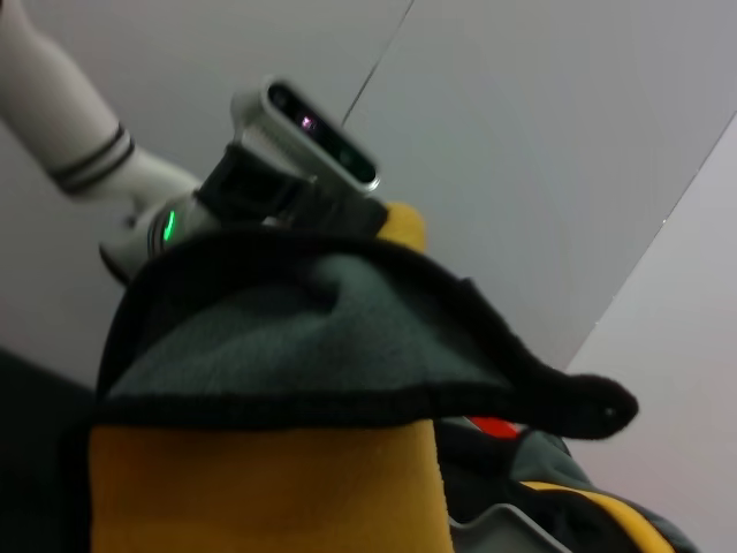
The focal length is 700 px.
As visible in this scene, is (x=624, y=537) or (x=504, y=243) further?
(x=504, y=243)

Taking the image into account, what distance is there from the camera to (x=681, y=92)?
828 millimetres

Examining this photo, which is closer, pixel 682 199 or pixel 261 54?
pixel 261 54

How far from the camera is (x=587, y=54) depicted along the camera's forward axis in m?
0.791

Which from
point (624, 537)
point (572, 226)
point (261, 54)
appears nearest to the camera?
point (624, 537)

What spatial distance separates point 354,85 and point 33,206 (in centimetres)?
34.1

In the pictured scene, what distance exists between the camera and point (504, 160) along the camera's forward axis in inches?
31.01

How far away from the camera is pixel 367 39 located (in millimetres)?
730

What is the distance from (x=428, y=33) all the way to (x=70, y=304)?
0.465m

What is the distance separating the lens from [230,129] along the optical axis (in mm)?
714

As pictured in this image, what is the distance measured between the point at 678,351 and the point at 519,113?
0.307 m

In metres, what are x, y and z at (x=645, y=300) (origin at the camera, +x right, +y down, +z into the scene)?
(0.308, 0.024, 0.803)

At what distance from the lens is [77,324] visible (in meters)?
0.719

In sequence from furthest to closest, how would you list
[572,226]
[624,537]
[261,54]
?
[572,226] > [261,54] > [624,537]

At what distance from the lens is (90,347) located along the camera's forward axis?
727mm

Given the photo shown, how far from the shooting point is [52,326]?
28.08 inches

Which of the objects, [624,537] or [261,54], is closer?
[624,537]

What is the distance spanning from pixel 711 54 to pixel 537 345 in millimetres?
398

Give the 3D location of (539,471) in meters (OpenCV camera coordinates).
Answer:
(0.151, 0.179, 0.649)

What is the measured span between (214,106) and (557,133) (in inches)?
14.98

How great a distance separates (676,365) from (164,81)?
0.589m

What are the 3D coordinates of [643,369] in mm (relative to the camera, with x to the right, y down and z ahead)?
(286, 97, 752)

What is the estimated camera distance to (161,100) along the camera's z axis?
69.5 centimetres
